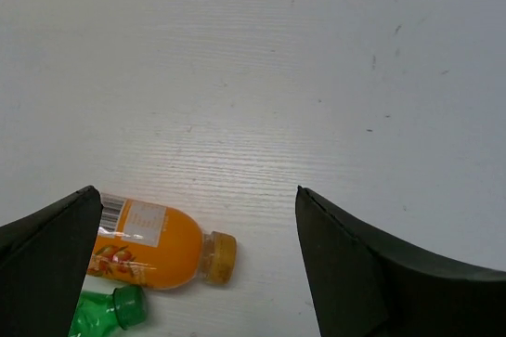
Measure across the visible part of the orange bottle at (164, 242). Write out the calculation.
Actual size ≈ 6.1 cm
Edges: (155, 288), (172, 208)
Apparent size = √((172 - 155)² + (288 - 208)²) = 82 px
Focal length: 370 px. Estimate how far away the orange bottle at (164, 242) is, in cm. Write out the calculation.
Depth = focal length · actual size / apparent size = 370 · 6.1 / 82 = 27.5 cm
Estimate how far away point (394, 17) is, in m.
0.36
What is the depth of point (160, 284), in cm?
27.3
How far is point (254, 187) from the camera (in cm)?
32.8
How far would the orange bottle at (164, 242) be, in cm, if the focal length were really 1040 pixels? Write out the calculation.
Depth = focal length · actual size / apparent size = 1040 · 6.1 / 82 = 77.4 cm
